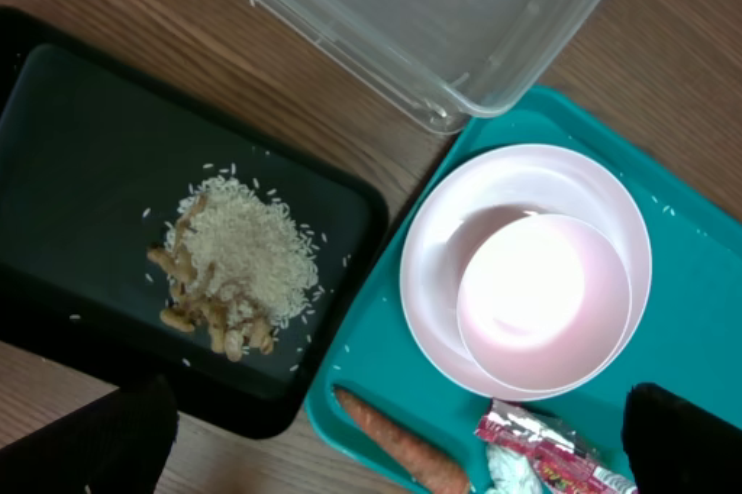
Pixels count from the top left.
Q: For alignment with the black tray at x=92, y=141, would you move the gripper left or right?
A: left
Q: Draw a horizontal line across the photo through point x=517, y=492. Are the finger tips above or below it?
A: above
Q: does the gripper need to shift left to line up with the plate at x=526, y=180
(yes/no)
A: no
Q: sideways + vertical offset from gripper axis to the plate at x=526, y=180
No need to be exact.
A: 9 cm to the right, 4 cm down
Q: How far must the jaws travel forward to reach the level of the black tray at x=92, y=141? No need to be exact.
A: roughly 24 cm
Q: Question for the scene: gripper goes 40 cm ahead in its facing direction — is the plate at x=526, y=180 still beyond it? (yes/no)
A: no
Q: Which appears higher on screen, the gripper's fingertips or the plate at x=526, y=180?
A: the plate at x=526, y=180
